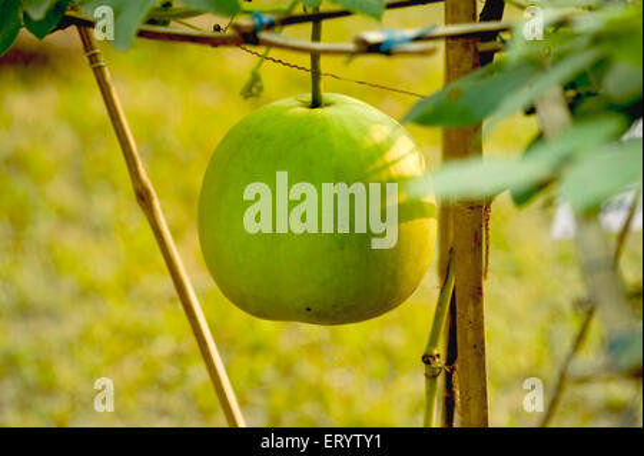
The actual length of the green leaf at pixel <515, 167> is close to 5 inches.
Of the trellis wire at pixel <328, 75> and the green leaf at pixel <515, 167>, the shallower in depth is the green leaf.
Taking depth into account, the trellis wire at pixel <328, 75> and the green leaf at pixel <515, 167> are 19 inches apart.
